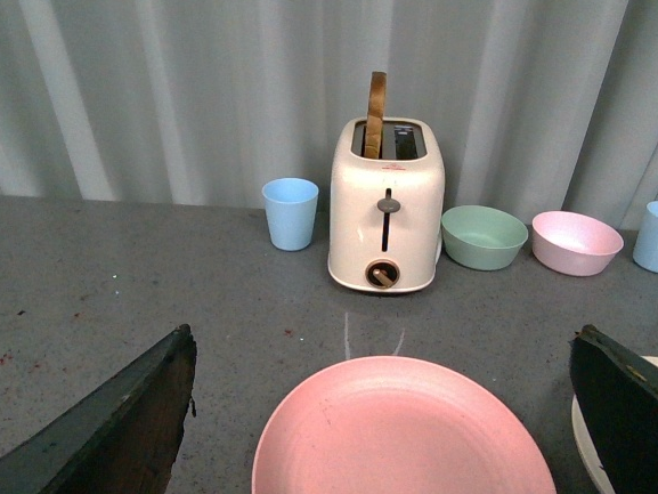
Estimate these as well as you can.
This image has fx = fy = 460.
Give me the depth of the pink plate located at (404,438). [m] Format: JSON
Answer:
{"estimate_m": 0.395}
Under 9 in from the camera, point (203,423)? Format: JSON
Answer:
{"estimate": false}
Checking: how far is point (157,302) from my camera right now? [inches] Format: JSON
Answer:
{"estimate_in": 21.6}
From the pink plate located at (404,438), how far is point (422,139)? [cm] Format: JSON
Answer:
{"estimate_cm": 35.6}
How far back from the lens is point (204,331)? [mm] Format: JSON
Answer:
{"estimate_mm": 508}
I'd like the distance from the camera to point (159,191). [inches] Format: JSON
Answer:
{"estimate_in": 30.9}
